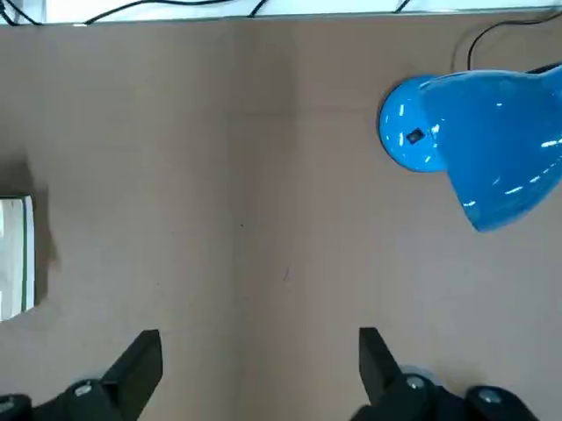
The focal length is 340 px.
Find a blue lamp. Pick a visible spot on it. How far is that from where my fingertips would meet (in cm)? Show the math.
Where the fingertips would meet: at (263, 330), depth ≈ 15.6 cm
Blue lamp: at (483, 126), depth ≈ 18.7 cm
Ahead = object depth − fingertip depth = 18.7 − 15.6 = 3.1 cm
Right of the fingertips ≈ 12.0 cm
Down from the fingertips ≈ -10.2 cm
Straight-line distance = √(ahead² + right² + down²) = √(3.1² + 12.0² + (-10.2)²) = 16.1 cm
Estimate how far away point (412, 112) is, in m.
0.476
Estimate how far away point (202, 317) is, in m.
0.514
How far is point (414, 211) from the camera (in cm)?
50.4
